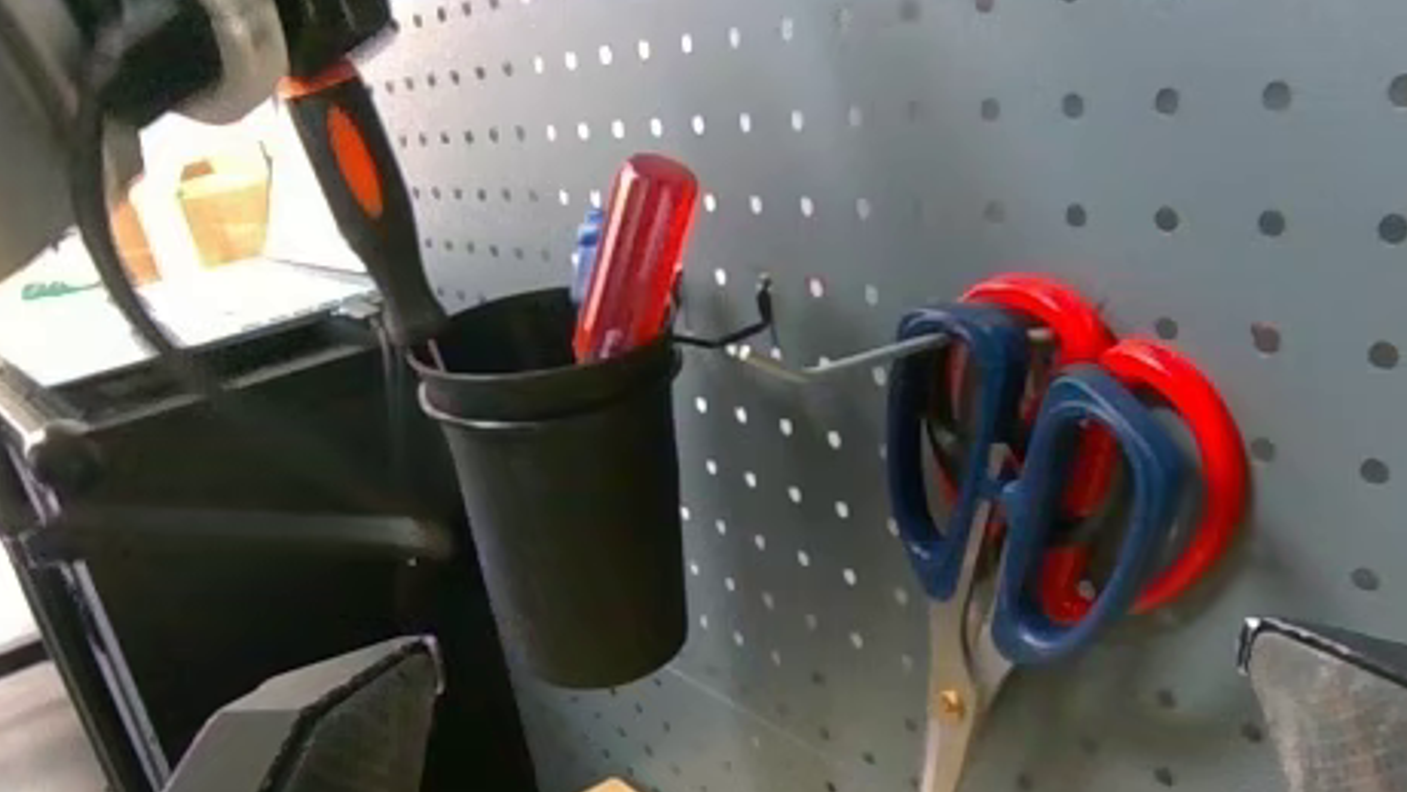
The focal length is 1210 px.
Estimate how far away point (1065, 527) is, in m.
0.291
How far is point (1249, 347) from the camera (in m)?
0.251
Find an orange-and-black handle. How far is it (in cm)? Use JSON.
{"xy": [334, 108], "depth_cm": 30.1}
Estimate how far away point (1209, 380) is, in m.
0.261
